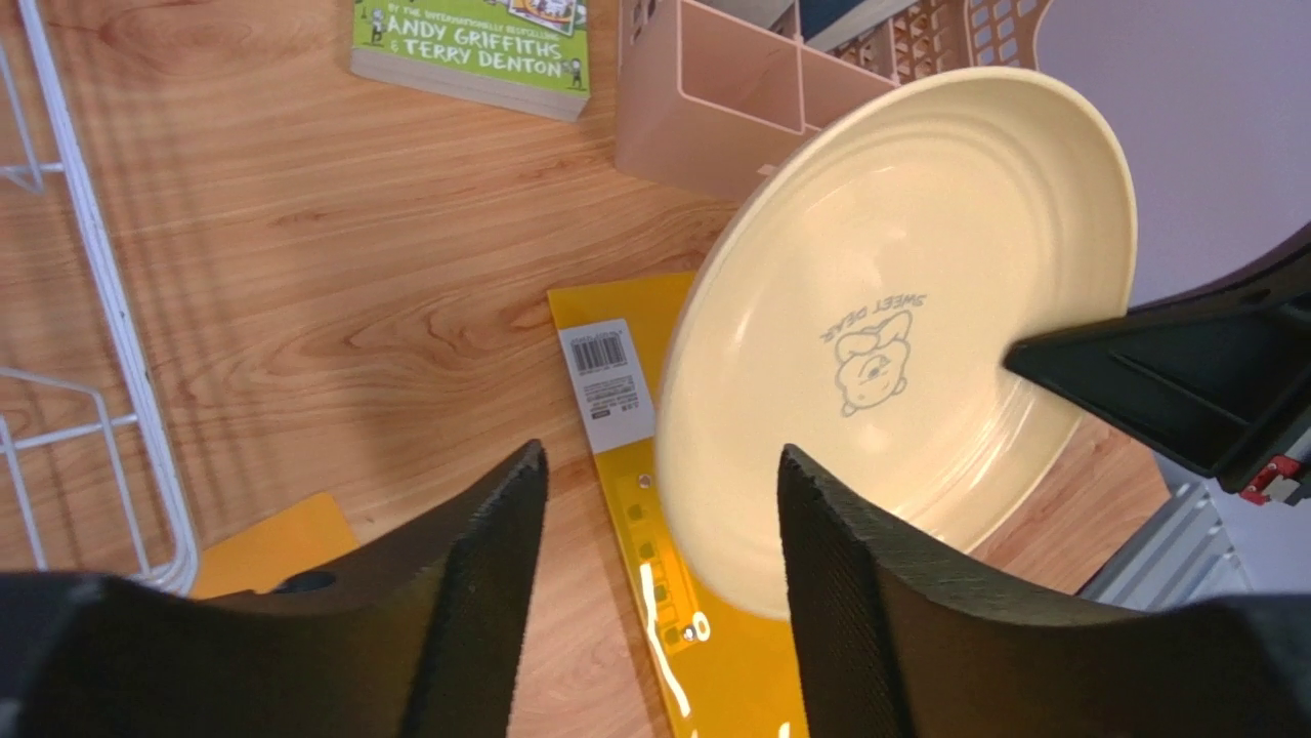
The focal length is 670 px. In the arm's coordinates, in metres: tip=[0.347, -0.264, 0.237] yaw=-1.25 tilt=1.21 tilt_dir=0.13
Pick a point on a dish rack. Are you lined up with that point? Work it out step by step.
Dish rack: at (184, 562)
Spot straight below the gripper: (470, 520)
Gap right in the picture ~ -0.108 m
Gap up in the picture ~ -0.023 m
Picture right, in the arm's axes = (cos(yaw), sin(yaw)) = (cos(-1.25), sin(-1.25)) = (0.315, -0.949)
Picture up, in the arm's axes = (-sin(yaw), cos(yaw)) = (0.949, 0.315)
Move = gap right * picture right + gap up * picture up = -0.108 * (0.315, -0.949) + (-0.023) * (0.949, 0.315) = (-0.056, 0.095) m
Goal = tip + move = (0.347, -0.264) + (-0.056, 0.095) = (0.291, -0.169) m
Distance to move = sqrt((-0.056)**2 + 0.095**2) = 0.110 m
Lined up (within 0.02 m)? 0.110 >= 0.02, so no
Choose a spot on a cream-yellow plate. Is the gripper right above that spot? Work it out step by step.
Cream-yellow plate: at (930, 239)
Spot straight below the gripper: (470, 520)
Gap right in the picture ~ 0.100 m
Gap up in the picture ~ 0.083 m
Picture right, in the arm's axes = (cos(yaw), sin(yaw)) = (cos(-1.25), sin(-1.25)) = (0.315, -0.949)
Picture up, in the arm's axes = (-sin(yaw), cos(yaw)) = (0.949, 0.315)
Move = gap right * picture right + gap up * picture up = 0.100 * (0.315, -0.949) + 0.083 * (0.949, 0.315) = (0.110, -0.069) m
Goal = tip + move = (0.347, -0.264) + (0.110, -0.069) = (0.457, -0.333) m
Distance to move = sqrt(0.110**2 + (-0.069)**2) = 0.130 m
Lined up (within 0.02 m)? 0.130 >= 0.02, so no
